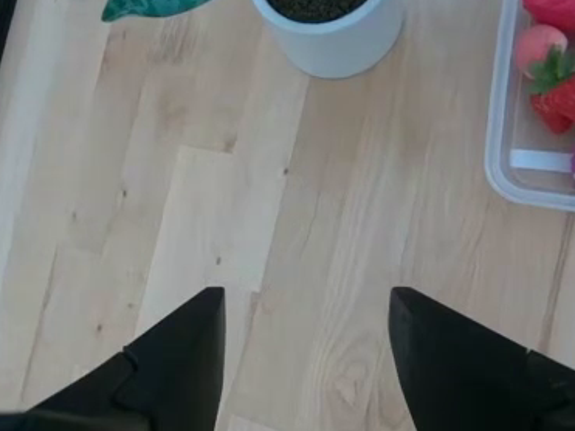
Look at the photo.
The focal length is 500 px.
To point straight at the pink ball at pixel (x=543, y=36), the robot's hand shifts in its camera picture up.
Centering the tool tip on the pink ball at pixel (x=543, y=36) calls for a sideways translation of 16 centimeters to the right.
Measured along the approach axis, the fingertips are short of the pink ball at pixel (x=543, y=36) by 23 centimeters.
